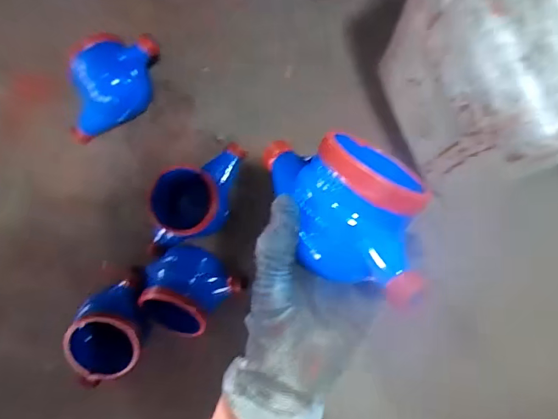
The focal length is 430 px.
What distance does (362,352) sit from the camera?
1.771 ft

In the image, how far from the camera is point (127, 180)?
536mm

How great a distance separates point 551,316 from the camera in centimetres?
52.9

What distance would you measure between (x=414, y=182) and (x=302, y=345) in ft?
0.438

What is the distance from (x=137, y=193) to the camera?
53.5 cm

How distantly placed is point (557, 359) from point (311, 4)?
0.526 meters

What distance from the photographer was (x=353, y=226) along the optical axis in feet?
0.888

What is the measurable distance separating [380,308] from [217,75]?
363 mm

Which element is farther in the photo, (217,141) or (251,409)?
(217,141)

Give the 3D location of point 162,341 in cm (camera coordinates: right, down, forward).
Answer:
(-15.0, 16.9, 55.6)

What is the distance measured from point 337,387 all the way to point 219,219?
24.9 cm

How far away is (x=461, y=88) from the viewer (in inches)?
13.48

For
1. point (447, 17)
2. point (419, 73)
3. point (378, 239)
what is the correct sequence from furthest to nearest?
point (419, 73) → point (447, 17) → point (378, 239)

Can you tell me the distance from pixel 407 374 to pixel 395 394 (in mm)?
29

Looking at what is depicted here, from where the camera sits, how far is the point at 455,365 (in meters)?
0.546

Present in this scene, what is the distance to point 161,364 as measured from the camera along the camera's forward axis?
22.14 inches

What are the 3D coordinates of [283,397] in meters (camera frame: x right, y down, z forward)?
(0.003, 0.119, 0.276)

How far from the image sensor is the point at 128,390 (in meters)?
0.548

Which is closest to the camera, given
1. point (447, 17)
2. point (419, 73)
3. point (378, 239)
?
point (378, 239)

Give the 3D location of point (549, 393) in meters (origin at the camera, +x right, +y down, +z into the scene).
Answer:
(0.324, 0.220, 0.519)

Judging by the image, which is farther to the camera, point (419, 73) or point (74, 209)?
point (74, 209)

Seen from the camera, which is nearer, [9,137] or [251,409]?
[251,409]

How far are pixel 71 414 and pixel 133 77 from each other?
0.421 metres
